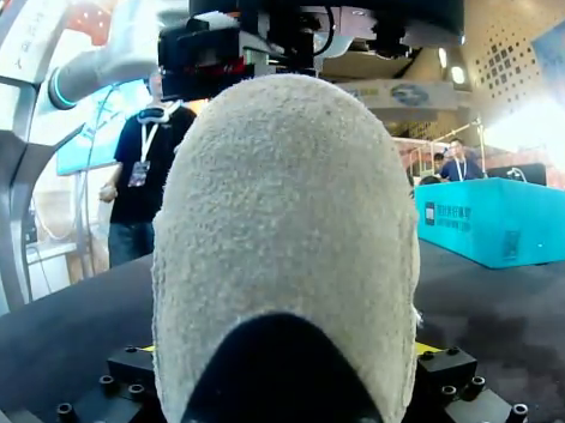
Find the depth of the point at (446, 97).
=> 4.6 m
is the point at (114, 130) further away than 0.68 m from cam
=> yes
Which one is farther, camera-wise: the point at (452, 283) or the point at (451, 70)?
=> the point at (451, 70)
Where along the depth axis is the point at (94, 170), counting from the camera?
=> 1.6 m
The point at (272, 201) closer than 0.02 m to the lens?
=> no
